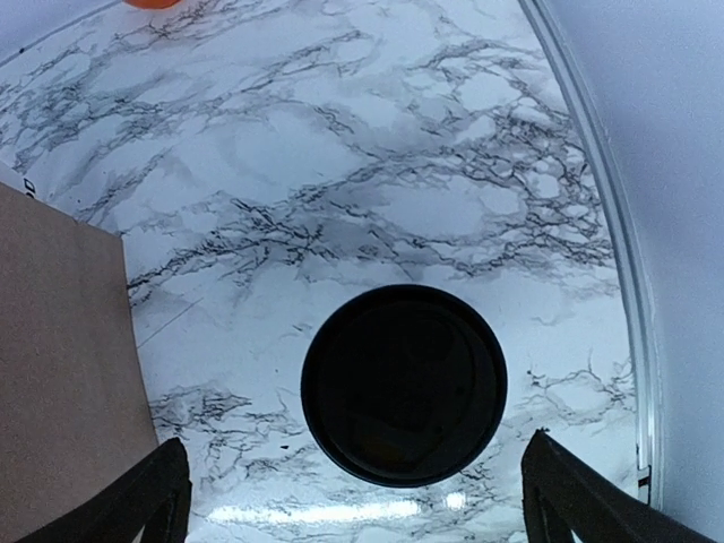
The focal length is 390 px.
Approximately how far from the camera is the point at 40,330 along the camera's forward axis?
16.7 cm

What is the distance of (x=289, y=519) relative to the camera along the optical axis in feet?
0.811

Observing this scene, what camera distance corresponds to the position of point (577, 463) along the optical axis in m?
0.073

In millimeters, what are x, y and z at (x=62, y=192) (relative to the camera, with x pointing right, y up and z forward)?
(-295, 76, 317)

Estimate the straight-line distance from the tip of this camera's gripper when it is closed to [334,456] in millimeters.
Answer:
64

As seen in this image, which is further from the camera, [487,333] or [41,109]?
[41,109]

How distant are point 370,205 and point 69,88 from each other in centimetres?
39.4

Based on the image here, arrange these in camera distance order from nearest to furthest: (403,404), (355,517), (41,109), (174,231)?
(403,404) → (355,517) → (174,231) → (41,109)

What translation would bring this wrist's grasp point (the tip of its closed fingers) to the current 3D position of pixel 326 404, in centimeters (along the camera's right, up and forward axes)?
(-1.2, -0.3, 5.7)

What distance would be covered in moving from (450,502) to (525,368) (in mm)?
113

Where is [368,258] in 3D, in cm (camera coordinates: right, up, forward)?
(1.1, 0.7, 28.2)

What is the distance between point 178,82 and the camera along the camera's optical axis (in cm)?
33.0

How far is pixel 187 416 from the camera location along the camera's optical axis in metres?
0.267

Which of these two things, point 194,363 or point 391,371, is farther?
point 194,363

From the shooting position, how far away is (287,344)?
0.274 m

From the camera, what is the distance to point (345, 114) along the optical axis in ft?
1.008

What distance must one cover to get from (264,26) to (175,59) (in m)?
0.098

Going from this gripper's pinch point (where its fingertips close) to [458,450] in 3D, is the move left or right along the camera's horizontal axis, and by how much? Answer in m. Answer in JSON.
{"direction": "right", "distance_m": 0.042}

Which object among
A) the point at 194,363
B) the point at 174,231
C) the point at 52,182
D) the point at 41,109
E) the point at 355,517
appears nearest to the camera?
the point at 355,517

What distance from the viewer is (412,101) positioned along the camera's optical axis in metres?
0.306

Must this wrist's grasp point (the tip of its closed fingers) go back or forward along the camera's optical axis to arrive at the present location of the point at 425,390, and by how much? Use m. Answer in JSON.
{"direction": "forward", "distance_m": 0.053}

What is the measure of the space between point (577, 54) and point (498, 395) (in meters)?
0.369

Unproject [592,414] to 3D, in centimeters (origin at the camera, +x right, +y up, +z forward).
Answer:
(18.4, -11.2, 24.6)

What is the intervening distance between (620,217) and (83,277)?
1.382 feet

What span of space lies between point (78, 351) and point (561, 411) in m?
0.336

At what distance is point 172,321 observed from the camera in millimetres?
283
